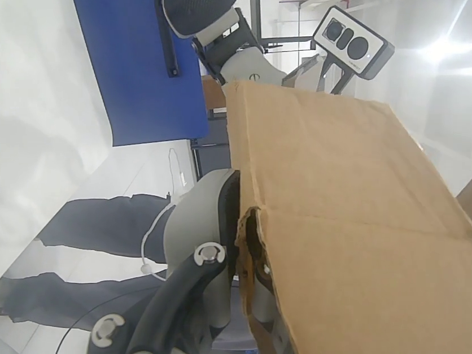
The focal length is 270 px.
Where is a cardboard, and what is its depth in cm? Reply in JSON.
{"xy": [365, 241], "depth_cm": 7.8}
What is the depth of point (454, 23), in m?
4.343
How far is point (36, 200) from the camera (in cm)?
30.4
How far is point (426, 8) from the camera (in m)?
4.778
